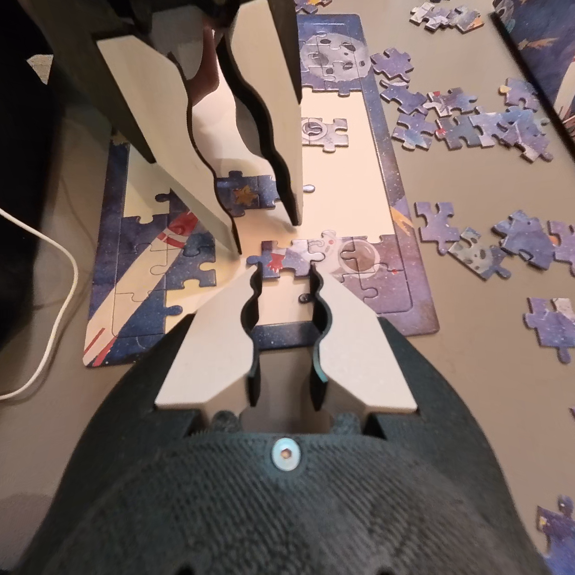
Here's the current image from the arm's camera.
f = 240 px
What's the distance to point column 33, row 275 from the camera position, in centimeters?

15.4 cm

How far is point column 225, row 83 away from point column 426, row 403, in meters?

0.262 m

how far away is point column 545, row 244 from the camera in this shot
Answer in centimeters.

16.9 cm

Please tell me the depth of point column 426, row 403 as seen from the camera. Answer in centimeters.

6.3 cm

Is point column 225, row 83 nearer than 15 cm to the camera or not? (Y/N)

N

